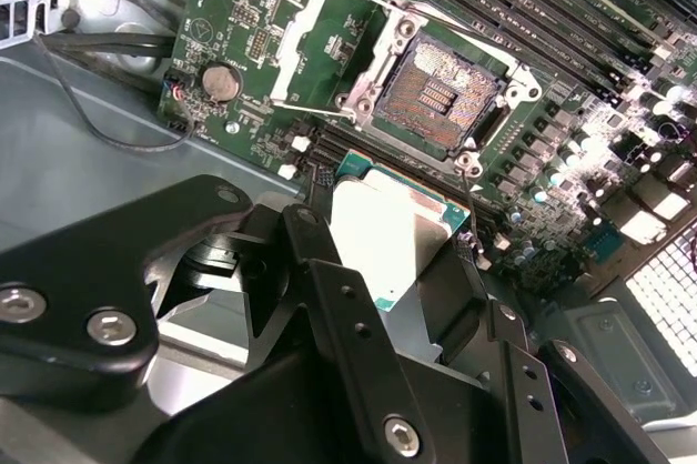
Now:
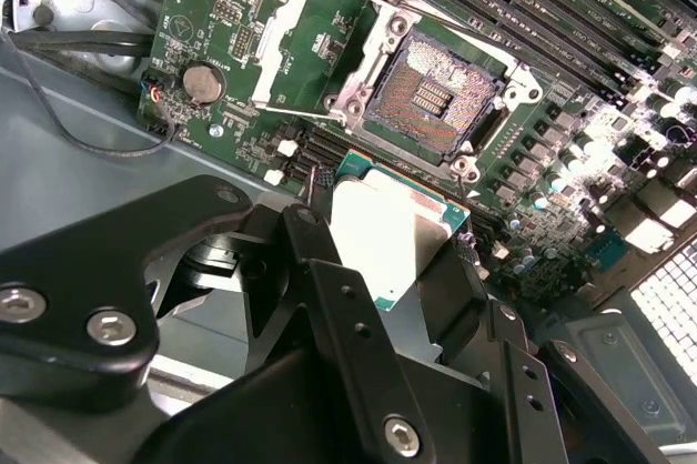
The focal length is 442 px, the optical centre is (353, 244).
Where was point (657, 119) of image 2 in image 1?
[650, 116]
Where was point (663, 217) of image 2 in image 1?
[656, 209]
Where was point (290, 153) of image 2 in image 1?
[303, 149]
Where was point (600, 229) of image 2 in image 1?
[597, 221]
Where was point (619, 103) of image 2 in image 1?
[614, 101]
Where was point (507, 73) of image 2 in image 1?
[509, 73]
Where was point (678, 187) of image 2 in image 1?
[670, 180]
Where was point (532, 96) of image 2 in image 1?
[532, 94]
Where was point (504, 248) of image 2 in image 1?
[505, 239]
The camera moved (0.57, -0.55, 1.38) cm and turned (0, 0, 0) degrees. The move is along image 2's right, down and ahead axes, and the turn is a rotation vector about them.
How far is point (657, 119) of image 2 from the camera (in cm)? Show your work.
Match in image 1: (650, 116)
Lens distortion: small
Corrected for the turn = (650, 116) rotated by (0, 0, 0) degrees = (650, 116)
Parallax in x = 650 − 657 = -7 px, too small to triangulate
Estimated depth ≈ 24.1 cm
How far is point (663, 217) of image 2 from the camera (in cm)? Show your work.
Match in image 1: (656, 209)
Lens distortion: small
Corrected for the turn = (656, 209) rotated by (0, 0, 0) degrees = (656, 209)
Parallax in y = 209 − 217 = -8 px, too small to triangulate
Estimated depth ≈ 24.8 cm
